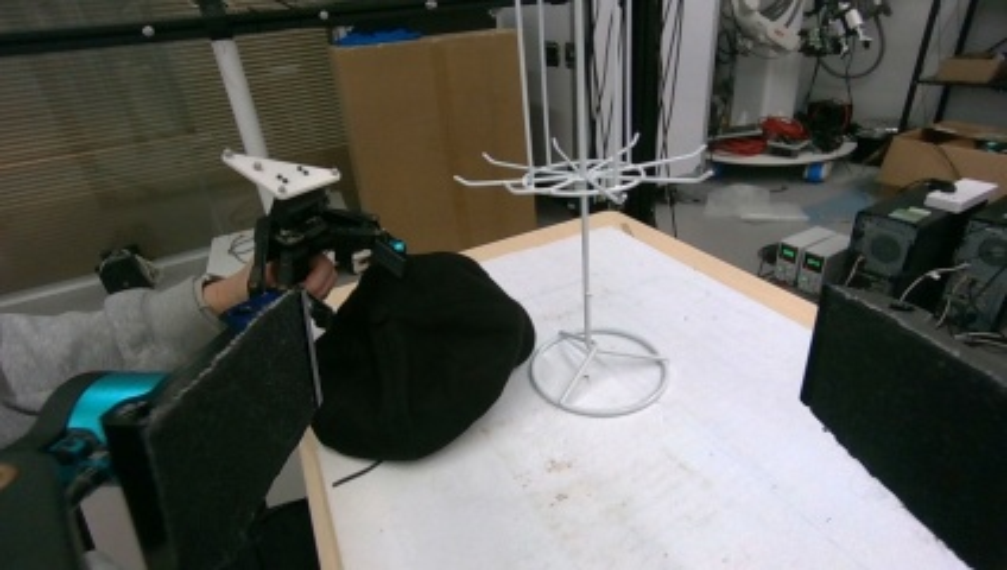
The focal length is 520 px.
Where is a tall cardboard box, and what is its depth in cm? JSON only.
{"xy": [416, 131], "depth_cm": 203.1}
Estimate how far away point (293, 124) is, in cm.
250.5
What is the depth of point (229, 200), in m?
2.585
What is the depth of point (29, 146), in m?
2.213
